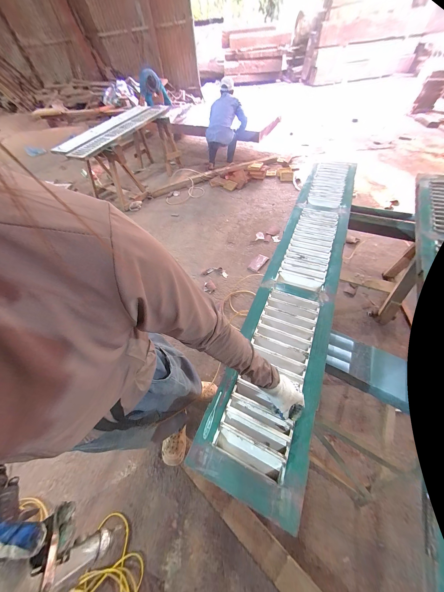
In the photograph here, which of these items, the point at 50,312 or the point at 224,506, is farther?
the point at 224,506

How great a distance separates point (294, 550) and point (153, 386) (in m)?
1.051

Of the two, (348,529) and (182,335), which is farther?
(348,529)

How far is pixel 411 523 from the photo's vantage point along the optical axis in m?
0.814

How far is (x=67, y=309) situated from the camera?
167 mm

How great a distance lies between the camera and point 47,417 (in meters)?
0.205

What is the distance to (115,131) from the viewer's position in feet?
6.772

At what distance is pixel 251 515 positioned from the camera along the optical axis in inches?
33.72

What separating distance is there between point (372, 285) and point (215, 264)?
4.125ft

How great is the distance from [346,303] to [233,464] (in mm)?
1423

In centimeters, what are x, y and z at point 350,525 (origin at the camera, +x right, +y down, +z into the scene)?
(56.4, 100.9, 83.9)

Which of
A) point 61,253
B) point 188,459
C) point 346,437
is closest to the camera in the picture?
point 61,253

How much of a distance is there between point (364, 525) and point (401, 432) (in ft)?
1.526

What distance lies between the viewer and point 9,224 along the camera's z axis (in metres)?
0.123

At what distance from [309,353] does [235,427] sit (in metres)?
0.311

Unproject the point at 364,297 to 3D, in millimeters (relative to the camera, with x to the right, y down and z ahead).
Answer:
(1093, 12, 1465)

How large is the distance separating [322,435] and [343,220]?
0.988m

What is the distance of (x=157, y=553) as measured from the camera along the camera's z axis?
83.1cm

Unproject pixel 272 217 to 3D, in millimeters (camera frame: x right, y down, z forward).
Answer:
(577, -902, 2201)

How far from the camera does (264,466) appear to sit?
474mm

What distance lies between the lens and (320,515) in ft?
2.841

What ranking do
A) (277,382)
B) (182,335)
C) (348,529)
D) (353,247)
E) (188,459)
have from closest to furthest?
(182,335) < (277,382) < (188,459) < (348,529) < (353,247)

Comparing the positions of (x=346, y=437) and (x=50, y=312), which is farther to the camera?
(x=346, y=437)
